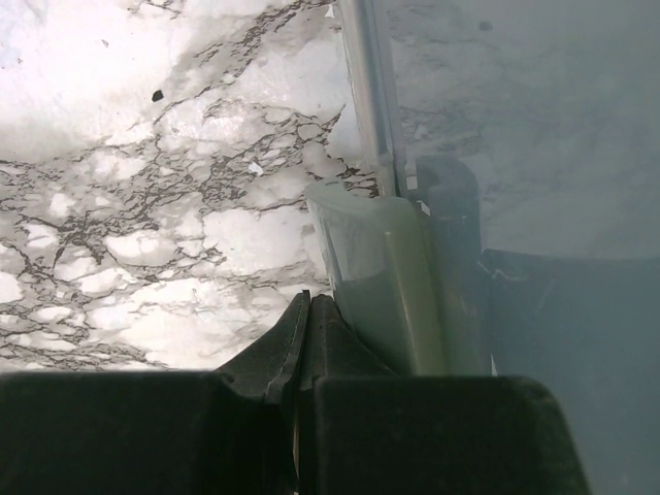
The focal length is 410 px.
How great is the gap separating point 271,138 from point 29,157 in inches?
5.14

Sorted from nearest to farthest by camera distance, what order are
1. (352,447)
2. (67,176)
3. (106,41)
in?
(352,447), (106,41), (67,176)

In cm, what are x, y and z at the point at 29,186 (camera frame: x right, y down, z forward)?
(-16.7, -3.7, 22.0)

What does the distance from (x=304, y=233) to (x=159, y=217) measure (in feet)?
0.274

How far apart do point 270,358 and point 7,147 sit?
218mm

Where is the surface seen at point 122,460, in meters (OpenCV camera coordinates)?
(-0.015, 0.015, 0.029)

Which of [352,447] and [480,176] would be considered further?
[480,176]

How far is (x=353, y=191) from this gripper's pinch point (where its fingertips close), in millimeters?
96

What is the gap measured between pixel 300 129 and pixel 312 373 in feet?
0.540

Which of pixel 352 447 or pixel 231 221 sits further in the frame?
pixel 231 221

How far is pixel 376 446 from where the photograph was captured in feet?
0.099

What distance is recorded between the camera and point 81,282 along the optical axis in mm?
242

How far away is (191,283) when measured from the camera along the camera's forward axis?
246 millimetres

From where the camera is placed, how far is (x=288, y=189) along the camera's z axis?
22.7 cm

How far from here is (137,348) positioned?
26.1cm

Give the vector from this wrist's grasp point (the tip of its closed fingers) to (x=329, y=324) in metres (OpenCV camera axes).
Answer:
(0.005, 0.000, -0.041)

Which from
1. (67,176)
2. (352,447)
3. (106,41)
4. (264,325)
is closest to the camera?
(352,447)

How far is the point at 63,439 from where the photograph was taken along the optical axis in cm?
3.0

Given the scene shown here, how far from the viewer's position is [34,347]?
10.14 inches

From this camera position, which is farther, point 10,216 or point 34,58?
point 10,216

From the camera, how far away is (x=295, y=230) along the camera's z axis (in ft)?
0.774

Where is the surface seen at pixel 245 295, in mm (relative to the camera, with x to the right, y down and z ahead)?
(-54, 27, 250)

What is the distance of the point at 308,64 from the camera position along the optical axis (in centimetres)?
20.4

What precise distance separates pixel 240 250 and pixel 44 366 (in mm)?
158

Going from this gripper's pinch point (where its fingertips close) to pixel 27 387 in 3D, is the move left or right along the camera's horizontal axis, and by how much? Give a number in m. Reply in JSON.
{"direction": "left", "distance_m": 0.019}

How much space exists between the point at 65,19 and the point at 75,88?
0.031 meters

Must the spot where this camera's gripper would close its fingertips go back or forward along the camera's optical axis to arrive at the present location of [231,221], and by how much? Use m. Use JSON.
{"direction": "forward", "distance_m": 0.083}
